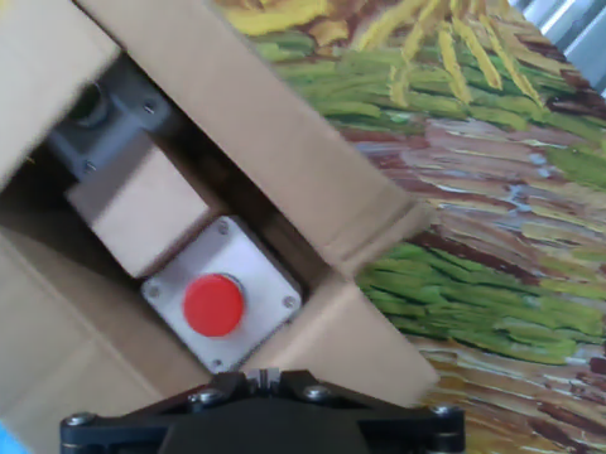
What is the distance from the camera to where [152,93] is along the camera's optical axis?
31.7 centimetres

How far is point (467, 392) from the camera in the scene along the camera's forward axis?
16.53 inches

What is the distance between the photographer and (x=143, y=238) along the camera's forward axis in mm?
308

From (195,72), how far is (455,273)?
248mm

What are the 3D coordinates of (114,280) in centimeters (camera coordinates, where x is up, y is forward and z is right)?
(-3.2, 33.0, -11.1)

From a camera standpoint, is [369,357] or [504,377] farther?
[504,377]

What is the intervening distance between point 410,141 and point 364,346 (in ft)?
0.63

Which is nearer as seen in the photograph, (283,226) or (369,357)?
(369,357)

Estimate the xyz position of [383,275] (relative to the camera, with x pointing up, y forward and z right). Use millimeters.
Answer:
(-35, 415, 58)

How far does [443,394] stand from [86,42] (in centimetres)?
32.9

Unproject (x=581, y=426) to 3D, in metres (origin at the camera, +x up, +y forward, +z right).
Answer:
(-0.143, 0.422, 0.199)

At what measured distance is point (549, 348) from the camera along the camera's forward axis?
420 millimetres

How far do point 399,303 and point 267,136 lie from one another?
0.678ft

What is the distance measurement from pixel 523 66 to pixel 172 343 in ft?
1.00

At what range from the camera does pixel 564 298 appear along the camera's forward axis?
0.42m

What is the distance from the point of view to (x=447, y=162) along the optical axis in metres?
0.41

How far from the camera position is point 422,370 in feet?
0.88

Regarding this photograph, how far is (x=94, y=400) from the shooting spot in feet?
0.86

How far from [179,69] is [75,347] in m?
0.14

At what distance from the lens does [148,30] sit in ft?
0.83
